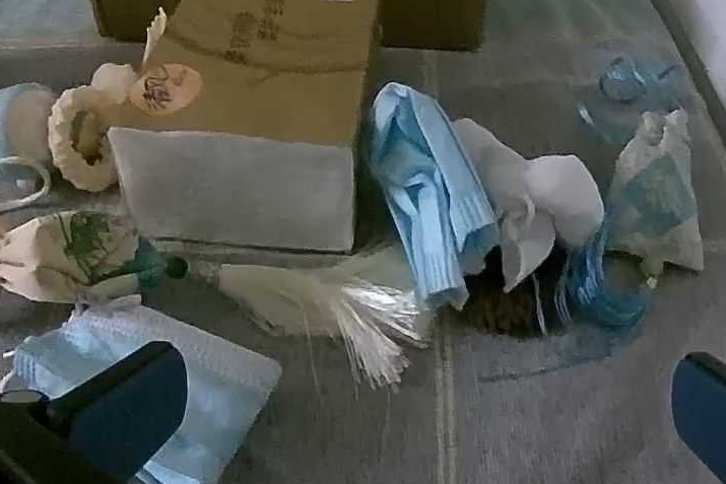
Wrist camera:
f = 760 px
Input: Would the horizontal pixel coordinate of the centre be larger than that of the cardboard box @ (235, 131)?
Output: yes
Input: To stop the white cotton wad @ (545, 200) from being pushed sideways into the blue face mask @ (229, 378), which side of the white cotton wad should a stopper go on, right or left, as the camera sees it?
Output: left
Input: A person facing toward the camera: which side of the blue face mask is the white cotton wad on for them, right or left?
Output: left
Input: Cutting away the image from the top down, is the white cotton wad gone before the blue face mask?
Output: yes
